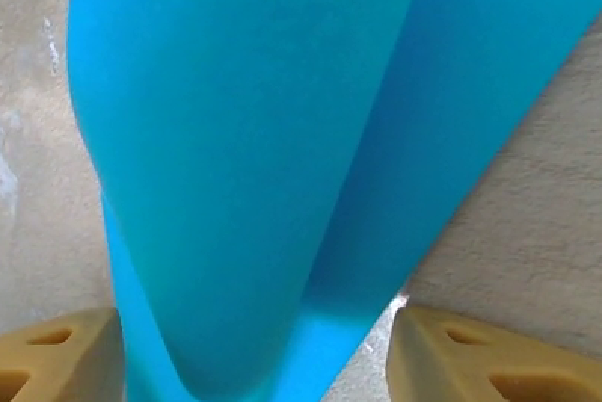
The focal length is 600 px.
from the fingertips, is the sheet at column 261, row 108 under 9.7 cm away
Yes.
